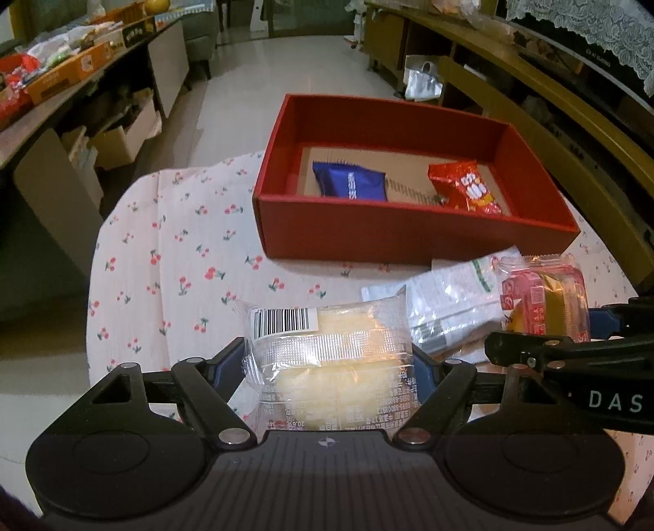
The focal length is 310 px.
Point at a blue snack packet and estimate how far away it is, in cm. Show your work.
Location: (351, 181)
Edge pixels: (315, 178), (385, 183)
Apparent span = √((385 − 315)² + (183 − 178)²) = 70 px
True span ≈ 7.2 cm
Distance = focal length × true span ÷ apparent span = 310 × 7.2 ÷ 70 = 31.9 cm
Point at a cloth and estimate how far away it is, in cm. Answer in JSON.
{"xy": [171, 261], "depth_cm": 25.6}
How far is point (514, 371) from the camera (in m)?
0.085
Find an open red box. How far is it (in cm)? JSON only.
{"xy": [408, 237], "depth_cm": 23.1}
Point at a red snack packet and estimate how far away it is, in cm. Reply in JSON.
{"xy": [466, 188], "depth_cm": 28.9}
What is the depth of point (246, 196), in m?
0.305
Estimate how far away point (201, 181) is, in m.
0.311
